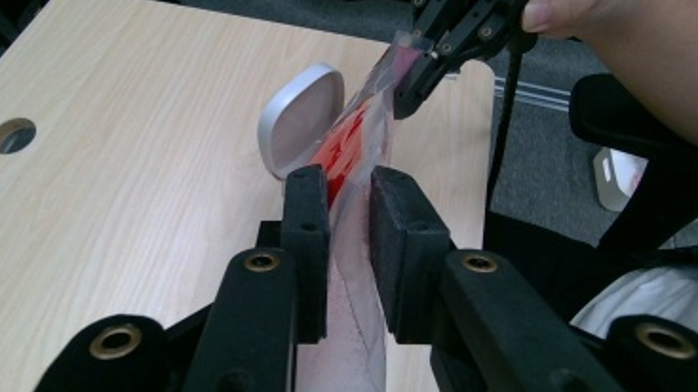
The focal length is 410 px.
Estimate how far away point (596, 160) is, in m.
1.130
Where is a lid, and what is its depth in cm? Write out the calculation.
Pixel: (303, 109)
Edge pixels: (267, 164), (331, 68)
Size in pixels = sqrt((331 - 267)**2 + (164 - 68)**2) = 115 px
Physical size ~ 7.4 cm
Distance from the camera = focal length * physical size / size in pixels = 410 * 7.4 / 115 = 26.4 cm
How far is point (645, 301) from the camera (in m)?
0.396
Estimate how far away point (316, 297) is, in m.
0.087
